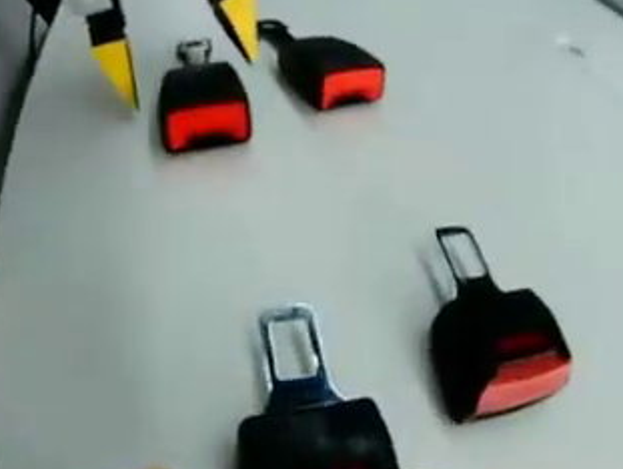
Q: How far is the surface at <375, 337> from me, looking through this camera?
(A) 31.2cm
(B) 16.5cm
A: (B)
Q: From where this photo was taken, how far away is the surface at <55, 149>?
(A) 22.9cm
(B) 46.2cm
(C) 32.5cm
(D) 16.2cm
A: (A)
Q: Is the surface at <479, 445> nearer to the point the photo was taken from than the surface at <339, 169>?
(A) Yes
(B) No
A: (A)
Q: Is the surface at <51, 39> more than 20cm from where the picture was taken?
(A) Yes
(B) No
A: (A)
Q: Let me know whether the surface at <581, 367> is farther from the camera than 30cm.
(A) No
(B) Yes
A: (A)
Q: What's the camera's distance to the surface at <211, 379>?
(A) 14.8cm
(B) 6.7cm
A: (A)
